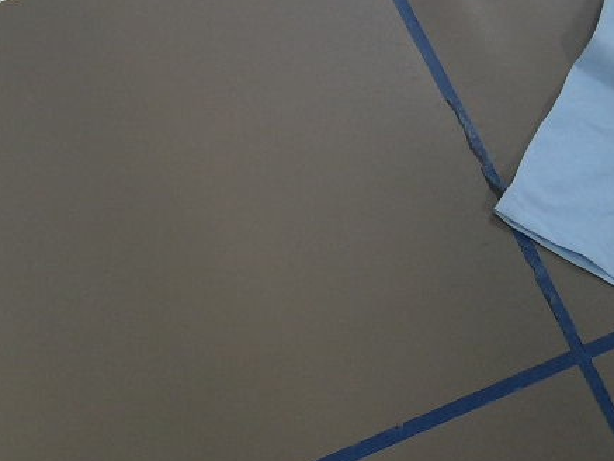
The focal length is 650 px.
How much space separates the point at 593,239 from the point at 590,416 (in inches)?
4.80

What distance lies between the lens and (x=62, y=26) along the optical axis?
483mm

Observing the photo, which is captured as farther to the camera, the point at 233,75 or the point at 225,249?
the point at 233,75

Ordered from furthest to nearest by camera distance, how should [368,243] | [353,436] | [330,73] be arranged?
[330,73] > [368,243] > [353,436]

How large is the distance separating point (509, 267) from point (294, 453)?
195 millimetres

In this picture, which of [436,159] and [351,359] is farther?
[436,159]

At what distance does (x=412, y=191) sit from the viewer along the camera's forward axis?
0.474 metres

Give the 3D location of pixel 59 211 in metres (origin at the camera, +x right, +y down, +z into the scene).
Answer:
(-0.172, -0.013, 0.446)

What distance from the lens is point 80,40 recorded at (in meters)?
0.481

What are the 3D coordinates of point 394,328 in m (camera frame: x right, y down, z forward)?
(0.059, 0.066, 0.446)

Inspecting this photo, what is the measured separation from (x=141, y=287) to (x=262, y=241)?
8.9 cm

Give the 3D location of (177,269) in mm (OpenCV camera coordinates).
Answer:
(-89, 27, 443)

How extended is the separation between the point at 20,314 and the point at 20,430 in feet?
0.249

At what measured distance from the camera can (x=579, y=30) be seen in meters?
0.521

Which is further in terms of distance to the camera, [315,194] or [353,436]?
[315,194]

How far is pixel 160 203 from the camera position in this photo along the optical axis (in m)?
0.454

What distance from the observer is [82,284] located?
17.10 inches

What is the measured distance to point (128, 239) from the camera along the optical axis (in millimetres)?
445

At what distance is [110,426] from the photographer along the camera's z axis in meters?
0.412

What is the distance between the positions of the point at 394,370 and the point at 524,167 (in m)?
0.175

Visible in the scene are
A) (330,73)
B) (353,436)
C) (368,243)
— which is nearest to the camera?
(353,436)

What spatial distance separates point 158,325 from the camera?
43.2cm

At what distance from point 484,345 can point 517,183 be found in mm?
119
